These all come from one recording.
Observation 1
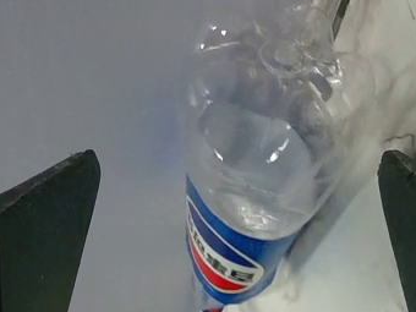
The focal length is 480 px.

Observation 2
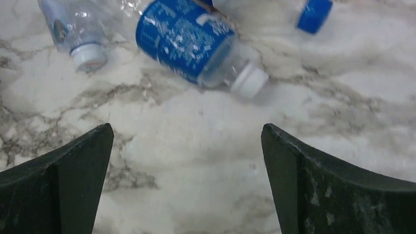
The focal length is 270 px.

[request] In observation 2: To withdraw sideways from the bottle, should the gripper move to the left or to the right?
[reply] right
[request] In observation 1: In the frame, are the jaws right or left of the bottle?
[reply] left
